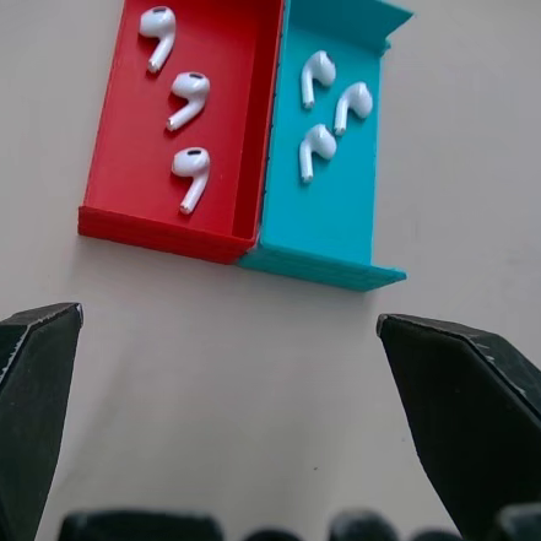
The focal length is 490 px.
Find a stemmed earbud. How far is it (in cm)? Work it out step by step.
Location: (193, 162)
Opposite edges: (190, 149), (190, 212)
Size in the image = 212 - 149 = 63 px
Physical size ≈ 3.0 cm
Depth = focal length × physical size / size in the image = 490 × 3.0 / 63 = 23.3 cm
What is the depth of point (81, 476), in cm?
18.7
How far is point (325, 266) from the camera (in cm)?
21.2
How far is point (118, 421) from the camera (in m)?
0.195
